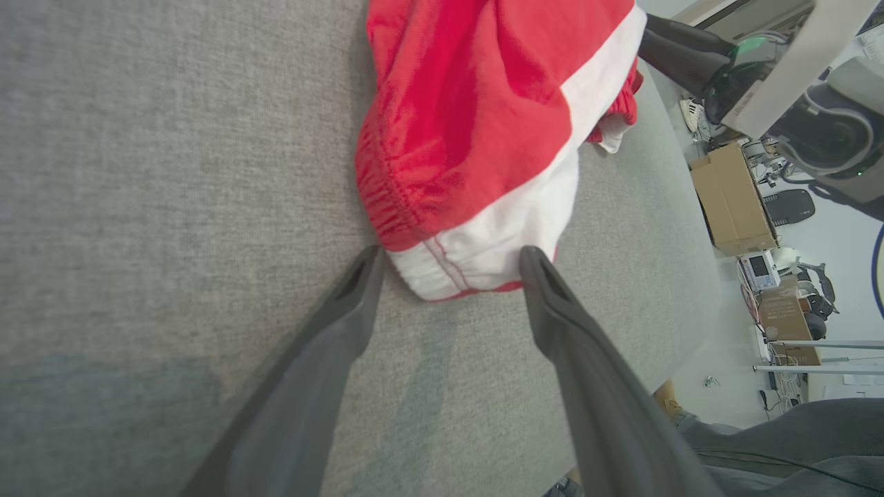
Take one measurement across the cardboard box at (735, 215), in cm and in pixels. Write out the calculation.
True size ≈ 65.3 cm
Endpoints: (711, 152), (749, 251)
Size in pixels = √((749 − 711)² + (251 − 152)²) = 106 px
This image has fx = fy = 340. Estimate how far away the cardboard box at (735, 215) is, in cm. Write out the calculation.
Distance from the camera = focal length × true size / size in pixels = 340 × 65.3 / 106 = 209.5 cm
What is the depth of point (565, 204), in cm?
11.3
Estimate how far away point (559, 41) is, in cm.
13.5
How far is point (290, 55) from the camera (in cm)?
10.4
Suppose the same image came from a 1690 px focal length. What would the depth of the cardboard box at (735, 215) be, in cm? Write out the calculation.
Distance from the camera = focal length × true size / size in pixels = 1690 × 65.3 / 106 = 1041.1 cm
